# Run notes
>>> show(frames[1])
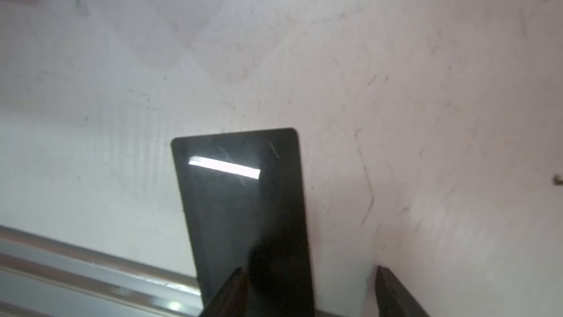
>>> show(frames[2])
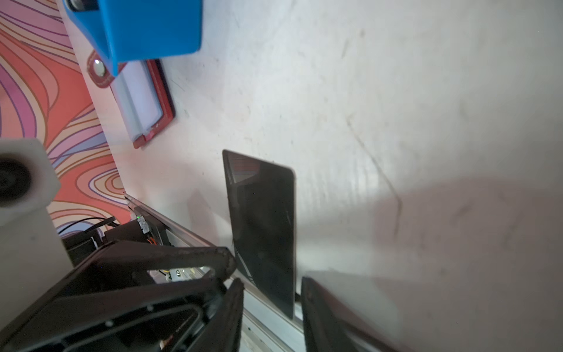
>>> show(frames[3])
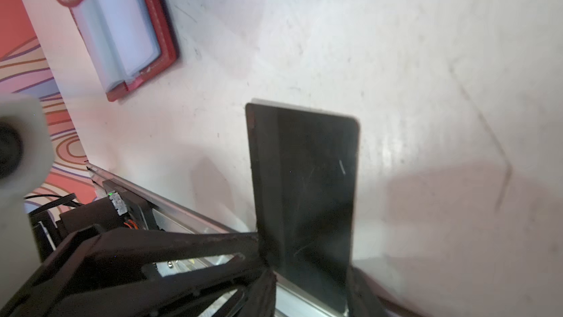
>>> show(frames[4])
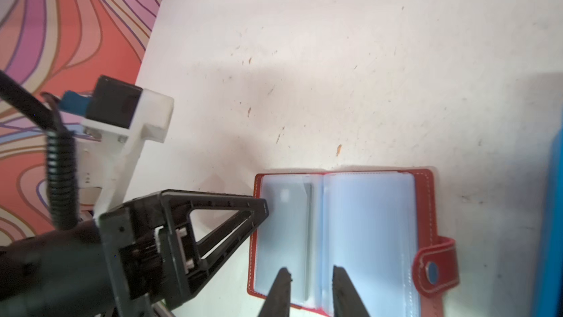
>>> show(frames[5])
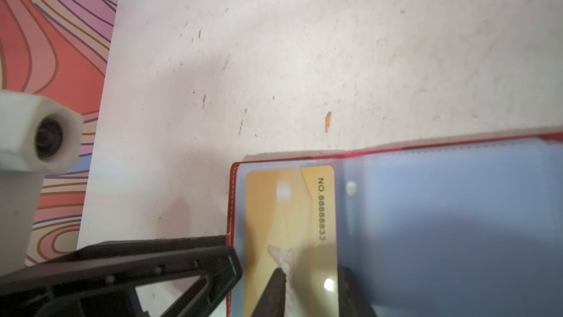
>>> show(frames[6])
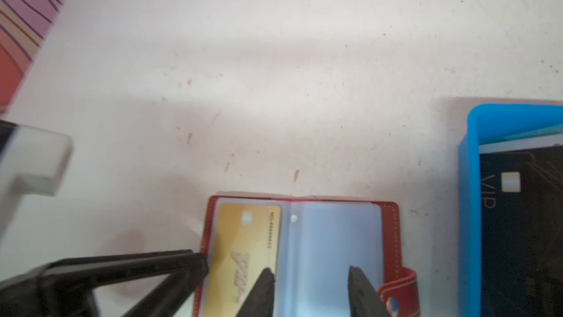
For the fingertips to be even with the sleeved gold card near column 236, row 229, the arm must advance 7.5 cm.
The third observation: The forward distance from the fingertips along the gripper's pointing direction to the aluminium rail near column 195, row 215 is 8.2 cm.
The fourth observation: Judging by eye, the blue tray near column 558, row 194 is 9.8 cm from the camera.
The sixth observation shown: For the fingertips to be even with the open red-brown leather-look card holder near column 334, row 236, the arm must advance 6.1 cm.
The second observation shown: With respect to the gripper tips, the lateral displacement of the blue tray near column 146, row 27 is 4.6 cm left.
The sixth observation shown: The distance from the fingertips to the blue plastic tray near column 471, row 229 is 9.1 cm.
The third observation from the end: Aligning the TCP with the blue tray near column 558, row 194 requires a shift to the right.
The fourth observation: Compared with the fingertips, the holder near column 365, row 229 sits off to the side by 4.4 cm right.
